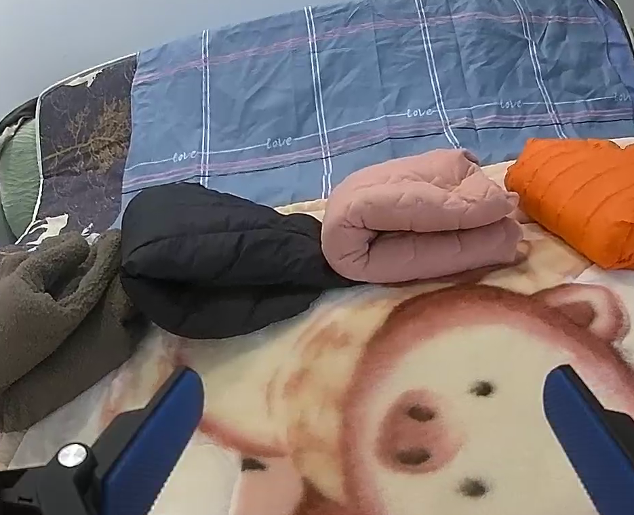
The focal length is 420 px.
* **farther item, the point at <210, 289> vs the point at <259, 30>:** The point at <259, 30>.
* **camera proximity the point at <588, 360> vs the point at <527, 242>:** The point at <588, 360>.
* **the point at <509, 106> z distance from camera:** 37.8 inches.
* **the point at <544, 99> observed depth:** 37.4 inches.
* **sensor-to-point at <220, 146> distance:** 41.4 inches.
